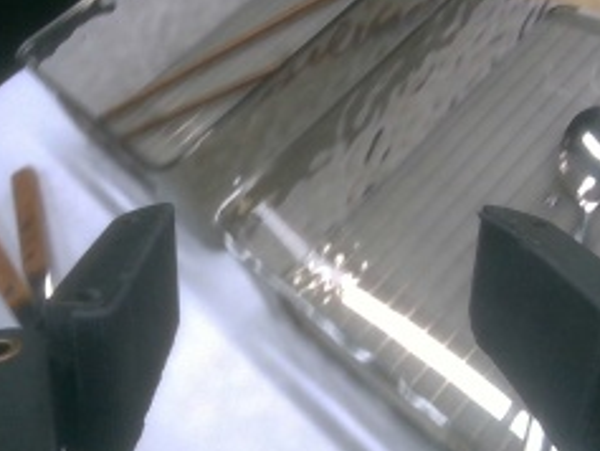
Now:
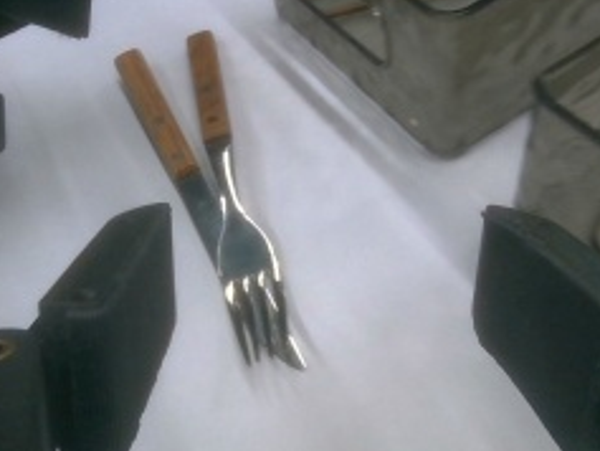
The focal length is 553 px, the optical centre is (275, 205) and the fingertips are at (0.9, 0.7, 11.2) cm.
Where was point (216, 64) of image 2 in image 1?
[37, 198]
